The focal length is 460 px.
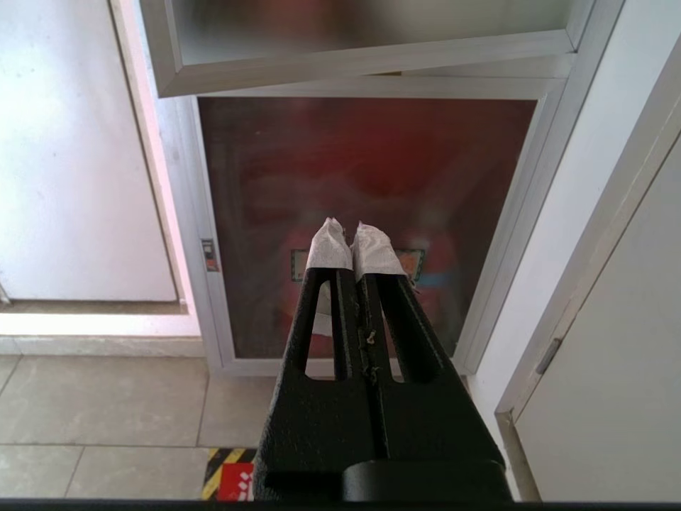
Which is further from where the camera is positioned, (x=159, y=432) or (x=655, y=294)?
(x=159, y=432)

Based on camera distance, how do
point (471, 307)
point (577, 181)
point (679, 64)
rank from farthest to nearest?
1. point (471, 307)
2. point (577, 181)
3. point (679, 64)

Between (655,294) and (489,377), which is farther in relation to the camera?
(489,377)

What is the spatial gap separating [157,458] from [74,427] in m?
0.263

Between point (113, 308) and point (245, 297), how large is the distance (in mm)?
537

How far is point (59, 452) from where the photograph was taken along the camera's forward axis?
1165 mm

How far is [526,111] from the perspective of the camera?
769 millimetres

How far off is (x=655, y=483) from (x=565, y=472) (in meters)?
0.240

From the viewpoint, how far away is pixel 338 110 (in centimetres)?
75.3

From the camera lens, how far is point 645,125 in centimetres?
62.4

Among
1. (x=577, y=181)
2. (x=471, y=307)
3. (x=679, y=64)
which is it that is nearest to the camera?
(x=679, y=64)

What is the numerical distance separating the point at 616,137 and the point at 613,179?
59 millimetres

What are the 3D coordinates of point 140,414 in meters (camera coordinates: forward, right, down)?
(1.265, -0.567, 0.449)

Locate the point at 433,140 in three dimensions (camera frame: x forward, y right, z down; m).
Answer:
(0.796, 0.158, -0.194)

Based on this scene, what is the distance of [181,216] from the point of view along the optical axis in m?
0.873

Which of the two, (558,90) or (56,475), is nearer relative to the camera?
(558,90)

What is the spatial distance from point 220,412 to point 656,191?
1135mm

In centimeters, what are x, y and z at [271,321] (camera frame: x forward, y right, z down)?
(108.0, -16.3, 15.7)

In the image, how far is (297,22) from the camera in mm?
535

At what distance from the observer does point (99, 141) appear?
99.5cm

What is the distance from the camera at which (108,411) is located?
4.148 feet

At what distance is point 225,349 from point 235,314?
0.131 metres

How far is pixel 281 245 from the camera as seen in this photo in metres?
0.931
